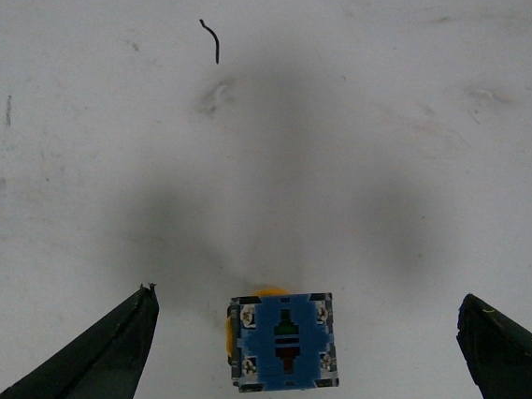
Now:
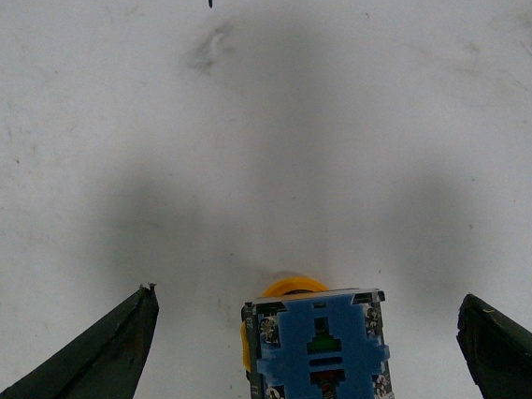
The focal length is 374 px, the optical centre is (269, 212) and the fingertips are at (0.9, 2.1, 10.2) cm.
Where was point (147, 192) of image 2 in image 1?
[154, 211]
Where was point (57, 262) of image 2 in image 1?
[74, 266]
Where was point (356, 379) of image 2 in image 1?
[308, 355]
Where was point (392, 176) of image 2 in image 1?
[359, 209]
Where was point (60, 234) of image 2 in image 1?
[79, 242]
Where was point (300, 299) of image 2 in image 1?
[272, 297]
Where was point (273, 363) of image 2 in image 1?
[249, 340]
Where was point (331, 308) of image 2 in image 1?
[293, 303]
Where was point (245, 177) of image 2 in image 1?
[237, 204]
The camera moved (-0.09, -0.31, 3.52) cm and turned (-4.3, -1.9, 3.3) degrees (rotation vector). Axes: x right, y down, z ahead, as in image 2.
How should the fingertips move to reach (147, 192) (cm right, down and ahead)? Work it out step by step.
In image 1: (154, 211)
Lens distortion: small
With the camera's turn undone = (154, 211) rotated by (4.3, 1.9, -3.3) degrees = (167, 189)
Disparity in x = 167 − 147 = 20 px
Pixels from centre = 167 − 269 = -102 px
Depth = (focal length × move right − pixels from centre × move ahead) ÷ disparity = (374 × (-0.09) − (-102) × 3.52) ÷ 20 = (-33.66 − (-359.04)) ÷ 20 = 325.38 ÷ 20 = 16.3 cm
Right of the camera = (x − centre x) × depth ÷ focal length = (147 − 269) × 16.3 ÷ 374 = -5.3 cm
Down from the camera = (y − centre y) × depth ÷ focal length = (192 − 212) × 16.3 ÷ 374 = -0.9 cm
From the fingertips = (right, down, depth) − fingertips = (-5.3, -0.9, 16.3) − (0.9, 2.1, 10.2) = (-6.2, -3.0, 6.1) cm
Is that point where the fingertips would close? no
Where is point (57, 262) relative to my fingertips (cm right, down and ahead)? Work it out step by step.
In image 1: (74, 266)
Lens distortion: small
With the camera's turn undone = (74, 266) rotated by (4.3, 1.9, -3.3) degrees = (94, 247)
Disparity in x = 94 − 57 = 37 px
Pixels from centre = 94 − 269 = -175 px
Depth = (focal length × move right − pixels from centre × move ahead) ÷ disparity = (374 × (-0.09) − (-175) × 3.52) ÷ 37 = (-33.66 − (-616)) ÷ 37 = 582.34 ÷ 37 = 15.7 cm
Right of the camera = (x − centre x) × depth ÷ focal length = (57 − 269) × 15.7 ÷ 374 = -8.9 cm
Down from the camera = (y − centre y) × depth ÷ focal length = (262 − 212) × 15.7 ÷ 374 = 2.1 cm
From the fingertips = (right, down, depth) − fingertips = (-8.9, 2.1, 15.7) − (0.9, 2.1, 10.2) = (-9.8, 0.0, 5.5) cm
Is that point where the fingertips would close? no
